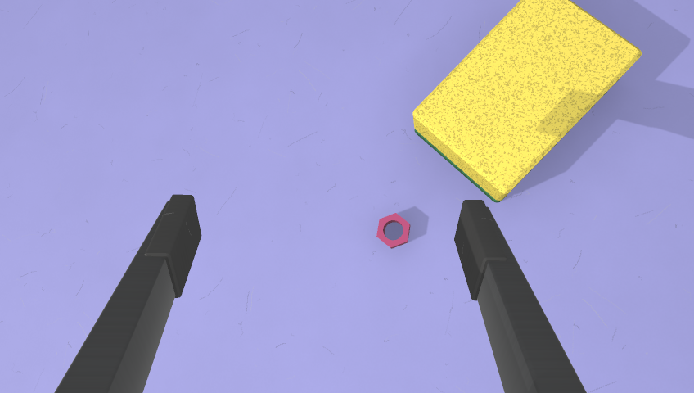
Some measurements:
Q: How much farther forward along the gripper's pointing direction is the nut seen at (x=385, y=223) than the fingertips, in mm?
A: 84
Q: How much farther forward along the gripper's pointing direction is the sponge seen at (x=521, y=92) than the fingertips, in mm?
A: 104
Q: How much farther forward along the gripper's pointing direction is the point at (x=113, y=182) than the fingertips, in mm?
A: 134
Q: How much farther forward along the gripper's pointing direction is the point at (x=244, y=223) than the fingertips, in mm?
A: 103
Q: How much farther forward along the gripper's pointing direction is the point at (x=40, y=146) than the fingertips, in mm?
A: 160
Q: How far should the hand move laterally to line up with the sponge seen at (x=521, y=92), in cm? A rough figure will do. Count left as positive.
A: -9
